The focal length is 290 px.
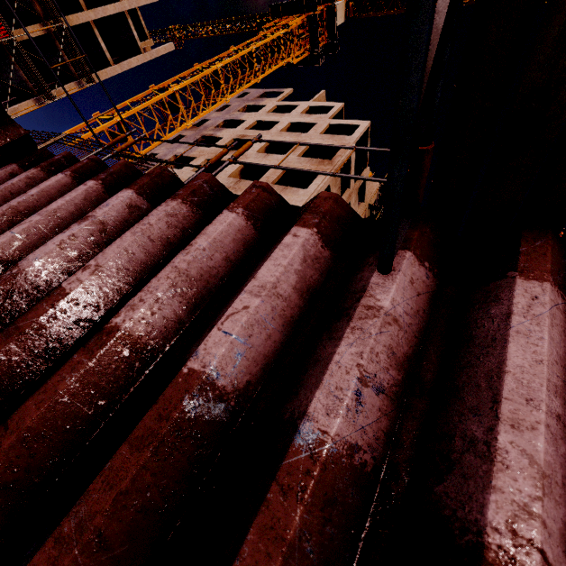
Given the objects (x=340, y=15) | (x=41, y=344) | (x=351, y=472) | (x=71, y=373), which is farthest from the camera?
(x=340, y=15)

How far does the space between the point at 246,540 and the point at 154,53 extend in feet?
136

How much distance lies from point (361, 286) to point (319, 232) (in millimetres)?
429

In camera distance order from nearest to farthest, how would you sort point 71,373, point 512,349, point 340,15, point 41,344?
point 512,349
point 71,373
point 41,344
point 340,15

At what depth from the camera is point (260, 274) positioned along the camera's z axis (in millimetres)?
1370

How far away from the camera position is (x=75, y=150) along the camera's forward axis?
299 inches

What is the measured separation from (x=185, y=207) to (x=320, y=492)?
5.83 feet

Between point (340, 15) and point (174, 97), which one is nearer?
point (174, 97)

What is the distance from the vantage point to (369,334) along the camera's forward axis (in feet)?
3.52

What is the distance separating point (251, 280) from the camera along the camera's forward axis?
4.44 ft

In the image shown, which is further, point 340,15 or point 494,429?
point 340,15

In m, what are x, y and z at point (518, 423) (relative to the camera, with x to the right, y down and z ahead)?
(0.66, 0.39, 0.82)

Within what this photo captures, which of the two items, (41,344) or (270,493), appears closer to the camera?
(270,493)

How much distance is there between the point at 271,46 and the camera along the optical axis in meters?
29.3

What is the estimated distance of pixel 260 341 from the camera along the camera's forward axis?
122 cm

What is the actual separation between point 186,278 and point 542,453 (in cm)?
146

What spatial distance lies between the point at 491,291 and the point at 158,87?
26761 millimetres

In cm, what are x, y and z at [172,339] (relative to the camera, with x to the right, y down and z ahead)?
(-53, 27, 137)

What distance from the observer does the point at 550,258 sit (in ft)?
3.82

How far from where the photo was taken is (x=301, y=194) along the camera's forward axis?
62.1ft

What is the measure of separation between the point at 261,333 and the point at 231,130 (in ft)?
104

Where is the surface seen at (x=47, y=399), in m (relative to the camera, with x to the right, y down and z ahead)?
(-0.92, 0.45, 1.12)

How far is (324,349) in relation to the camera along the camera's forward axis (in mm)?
1124
